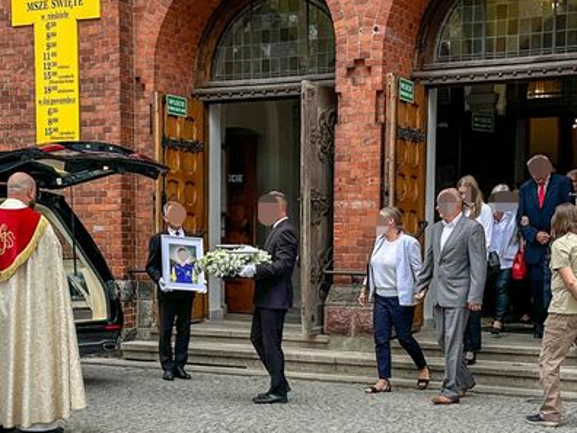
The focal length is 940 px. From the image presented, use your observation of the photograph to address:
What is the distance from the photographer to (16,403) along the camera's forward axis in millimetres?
6760

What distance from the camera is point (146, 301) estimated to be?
11.8 metres

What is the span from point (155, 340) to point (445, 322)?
423 cm

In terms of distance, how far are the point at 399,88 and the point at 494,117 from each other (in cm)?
332

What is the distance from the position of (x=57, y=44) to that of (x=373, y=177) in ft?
14.7

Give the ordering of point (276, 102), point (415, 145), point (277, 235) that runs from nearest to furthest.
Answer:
1. point (277, 235)
2. point (415, 145)
3. point (276, 102)

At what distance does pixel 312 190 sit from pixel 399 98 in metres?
1.42

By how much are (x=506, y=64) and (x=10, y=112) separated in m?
6.31

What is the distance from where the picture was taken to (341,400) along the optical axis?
858cm

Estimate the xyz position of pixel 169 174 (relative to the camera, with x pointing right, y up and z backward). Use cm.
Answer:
(-148, 53, -1168)

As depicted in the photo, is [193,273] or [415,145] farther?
[415,145]

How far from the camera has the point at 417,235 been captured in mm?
11183

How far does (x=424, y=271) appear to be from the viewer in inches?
344

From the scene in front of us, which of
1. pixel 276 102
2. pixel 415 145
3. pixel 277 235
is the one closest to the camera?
pixel 277 235

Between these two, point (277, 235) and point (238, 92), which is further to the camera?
point (238, 92)

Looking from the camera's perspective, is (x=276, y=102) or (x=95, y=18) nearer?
(x=95, y=18)

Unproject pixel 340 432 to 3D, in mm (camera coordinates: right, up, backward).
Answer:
(399, -1665, -7210)

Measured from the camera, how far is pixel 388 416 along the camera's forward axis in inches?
309

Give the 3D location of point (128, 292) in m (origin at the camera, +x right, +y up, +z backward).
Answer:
(-1.98, -0.94, -11.56)

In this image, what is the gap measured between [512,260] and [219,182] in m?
4.11

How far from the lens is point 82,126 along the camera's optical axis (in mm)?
11856

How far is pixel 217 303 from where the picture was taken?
41.1ft

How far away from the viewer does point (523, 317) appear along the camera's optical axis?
1174 cm
